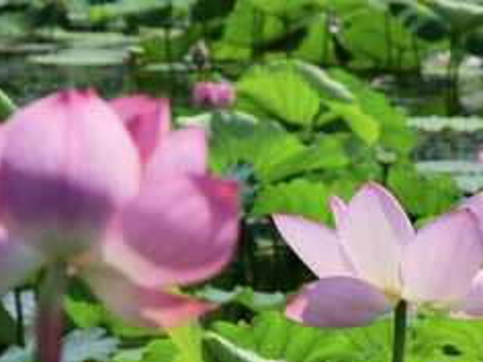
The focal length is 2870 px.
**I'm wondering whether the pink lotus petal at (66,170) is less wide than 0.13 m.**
Yep

